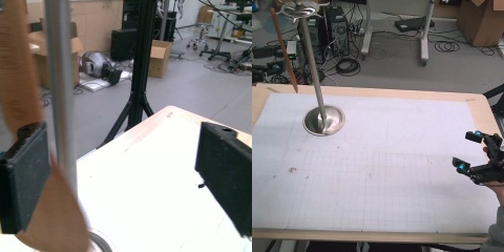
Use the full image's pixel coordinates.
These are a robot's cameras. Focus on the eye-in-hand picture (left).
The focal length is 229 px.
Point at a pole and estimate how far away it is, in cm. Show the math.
Location: (59, 79)
Opposite edges: (52, 99), (73, 98)
Span in pixels = √((73 − 52)² + (99 − 98)²) = 21 px
True span ≈ 1.8 cm
Distance from the camera = focal length × true span / span in pixels = 229 × 1.8 / 21 = 19.6 cm
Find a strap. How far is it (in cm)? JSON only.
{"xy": [4, 67], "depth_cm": 11.3}
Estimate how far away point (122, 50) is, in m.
3.269
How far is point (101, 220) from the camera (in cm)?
43.0
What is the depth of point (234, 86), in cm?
269.6
